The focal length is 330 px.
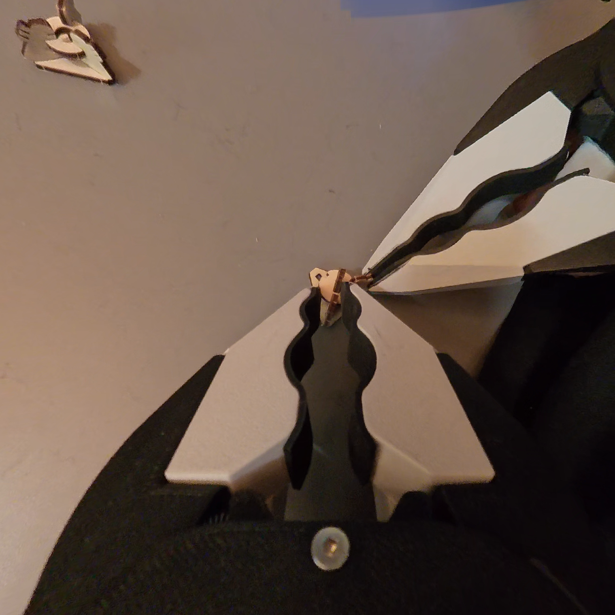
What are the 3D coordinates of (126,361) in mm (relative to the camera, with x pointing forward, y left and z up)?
(137, 71, -22)

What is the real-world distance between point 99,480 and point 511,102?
0.183 m

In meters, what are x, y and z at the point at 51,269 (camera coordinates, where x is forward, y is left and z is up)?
(0.140, 0.099, 0.014)

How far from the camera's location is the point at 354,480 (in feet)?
0.473

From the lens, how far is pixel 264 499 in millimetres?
69

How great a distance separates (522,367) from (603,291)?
0.058 meters

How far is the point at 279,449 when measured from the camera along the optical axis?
68mm

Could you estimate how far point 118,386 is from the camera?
0.134m

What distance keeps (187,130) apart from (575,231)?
0.570 feet

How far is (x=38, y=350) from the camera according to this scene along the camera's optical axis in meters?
0.131

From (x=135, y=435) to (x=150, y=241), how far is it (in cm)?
10.0

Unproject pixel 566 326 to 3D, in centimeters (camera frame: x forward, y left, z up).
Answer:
(16.9, -14.6, -1.1)

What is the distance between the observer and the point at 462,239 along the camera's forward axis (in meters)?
0.130

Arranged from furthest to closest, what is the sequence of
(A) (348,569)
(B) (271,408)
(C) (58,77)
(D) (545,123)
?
(C) (58,77), (D) (545,123), (B) (271,408), (A) (348,569)

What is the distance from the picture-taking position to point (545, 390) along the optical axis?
15.9 centimetres

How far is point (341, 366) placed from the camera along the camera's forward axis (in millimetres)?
156

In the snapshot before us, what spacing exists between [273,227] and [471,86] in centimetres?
18.5

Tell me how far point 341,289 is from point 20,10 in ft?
0.610

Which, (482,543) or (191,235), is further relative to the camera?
(191,235)

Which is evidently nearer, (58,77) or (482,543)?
(482,543)

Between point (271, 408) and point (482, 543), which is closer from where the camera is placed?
point (482, 543)

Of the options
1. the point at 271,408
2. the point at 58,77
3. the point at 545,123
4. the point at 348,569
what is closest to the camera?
the point at 348,569

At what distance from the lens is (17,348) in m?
0.130
